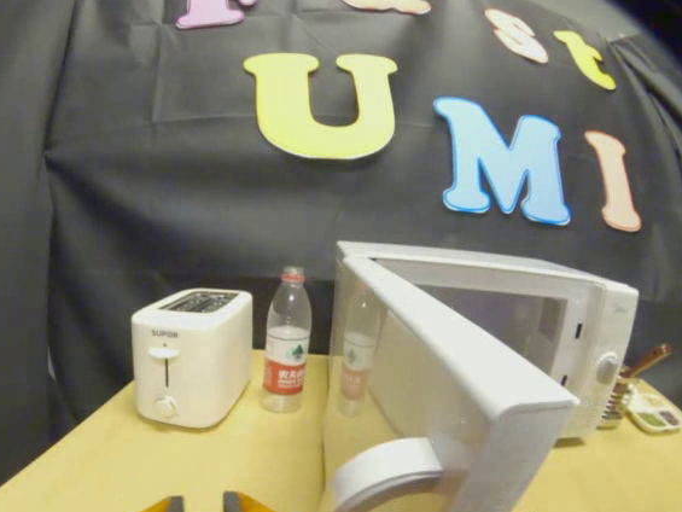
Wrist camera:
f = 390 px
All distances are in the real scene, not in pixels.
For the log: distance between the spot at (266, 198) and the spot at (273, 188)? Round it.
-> 1 inch.
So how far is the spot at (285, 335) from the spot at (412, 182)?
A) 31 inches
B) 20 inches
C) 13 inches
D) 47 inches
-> B
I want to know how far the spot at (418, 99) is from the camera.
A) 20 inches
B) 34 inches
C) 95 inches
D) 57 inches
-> B
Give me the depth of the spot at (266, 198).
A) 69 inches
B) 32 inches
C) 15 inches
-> B
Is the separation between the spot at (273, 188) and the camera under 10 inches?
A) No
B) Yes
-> A
